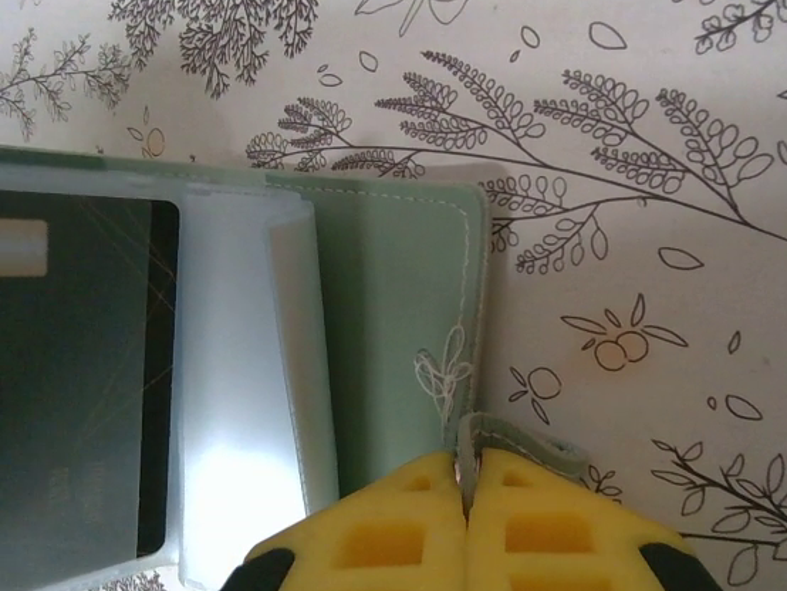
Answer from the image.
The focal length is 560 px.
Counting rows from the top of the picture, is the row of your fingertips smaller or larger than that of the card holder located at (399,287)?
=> The row number is larger for the fingertips.
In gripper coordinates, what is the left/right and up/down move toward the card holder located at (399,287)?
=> The gripper should go 12 millimeters to the left and 23 millimeters up.
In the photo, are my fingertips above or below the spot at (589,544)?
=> In the photo, the fingertips are above the spot at (589,544).
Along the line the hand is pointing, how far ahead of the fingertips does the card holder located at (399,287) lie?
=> Estimated 27 millimeters.
